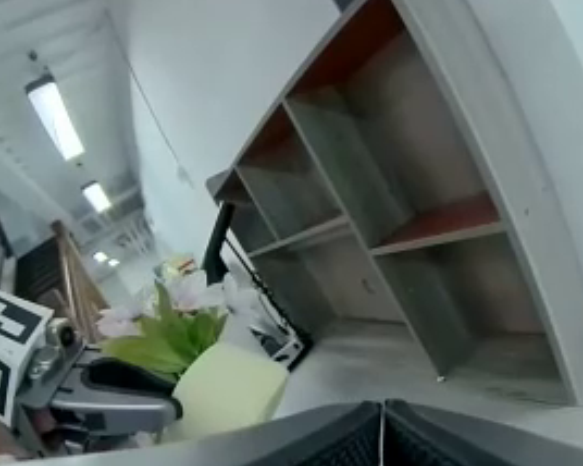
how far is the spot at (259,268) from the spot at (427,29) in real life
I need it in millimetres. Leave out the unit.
863
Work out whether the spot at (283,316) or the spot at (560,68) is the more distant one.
spot at (283,316)
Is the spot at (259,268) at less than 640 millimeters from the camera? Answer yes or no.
no
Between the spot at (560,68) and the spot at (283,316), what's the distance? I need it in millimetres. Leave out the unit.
935
